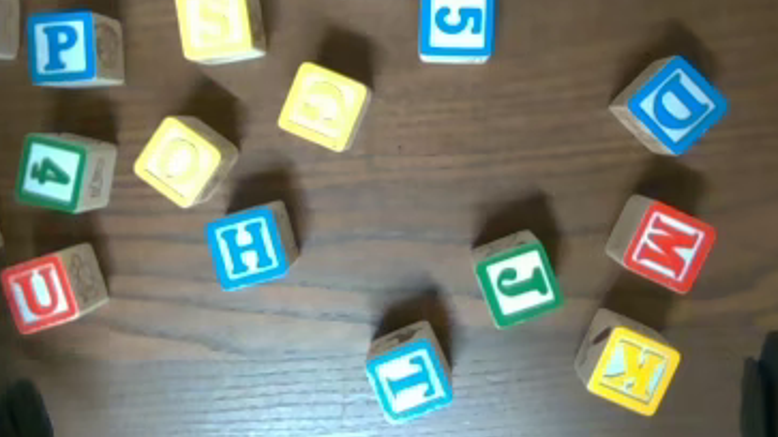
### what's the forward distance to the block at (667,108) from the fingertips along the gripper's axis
about 195 millimetres

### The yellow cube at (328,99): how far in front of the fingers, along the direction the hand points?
about 206 millimetres

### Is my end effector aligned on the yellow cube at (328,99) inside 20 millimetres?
no

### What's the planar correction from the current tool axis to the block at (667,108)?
right by 117 millimetres; down by 27 millimetres

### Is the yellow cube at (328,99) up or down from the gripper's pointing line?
down

